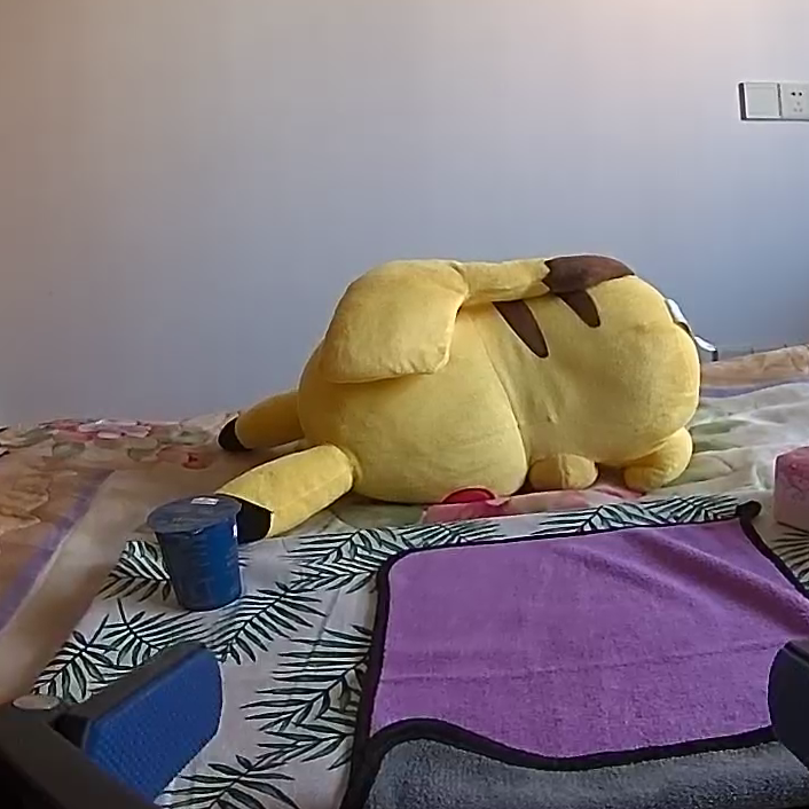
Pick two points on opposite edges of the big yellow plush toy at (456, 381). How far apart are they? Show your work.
Physical span ≈ 21.4 cm
Edges: (441, 261), (470, 487)
Apparent span = √((470 − 441)² + (487 − 261)²) = 228 px
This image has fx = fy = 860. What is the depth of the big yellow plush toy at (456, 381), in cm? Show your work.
Distance from the camera = focal length × physical span ÷ apparent span = 860 × 21.4 ÷ 228 = 80.7 cm
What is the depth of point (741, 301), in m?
1.85
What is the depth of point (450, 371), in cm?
77.1
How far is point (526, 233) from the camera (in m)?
1.78
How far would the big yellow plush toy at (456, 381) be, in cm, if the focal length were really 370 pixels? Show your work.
Distance from the camera = focal length × physical span ÷ apparent span = 370 × 21.4 ÷ 228 = 34.7 cm
